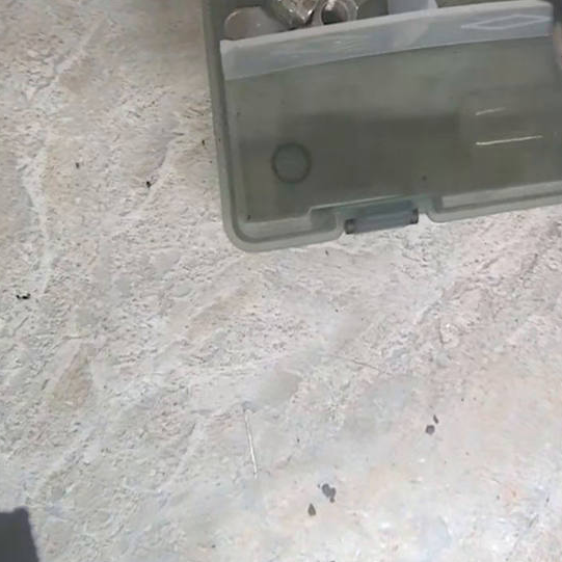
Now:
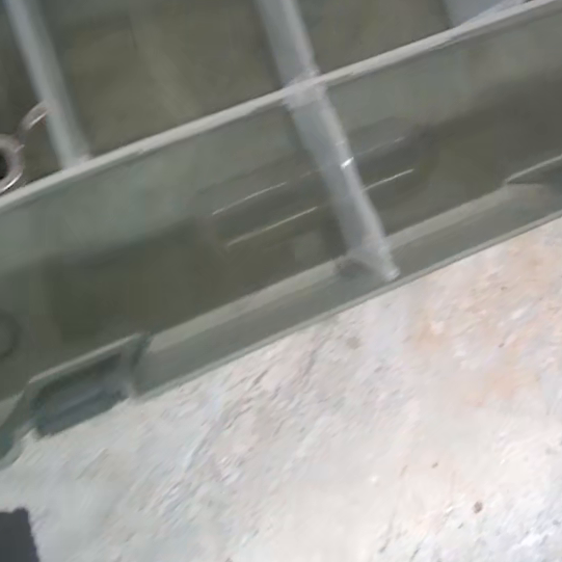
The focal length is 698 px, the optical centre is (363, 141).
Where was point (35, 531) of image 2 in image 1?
[286, 338]
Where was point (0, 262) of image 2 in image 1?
[308, 103]
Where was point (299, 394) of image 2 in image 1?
[520, 287]
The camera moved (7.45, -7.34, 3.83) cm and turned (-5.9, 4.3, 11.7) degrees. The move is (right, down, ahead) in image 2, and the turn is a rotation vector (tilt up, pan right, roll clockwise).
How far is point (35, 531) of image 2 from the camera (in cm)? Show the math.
Match in image 1: (286, 338)
Lens distortion: small, but non-square pixels can throw off triangulation
Depth ≈ 23.6 cm
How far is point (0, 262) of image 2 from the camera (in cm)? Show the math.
Match in image 1: (308, 103)
Lens distortion: small, but non-square pixels can throw off triangulation
Depth ≈ 23.7 cm
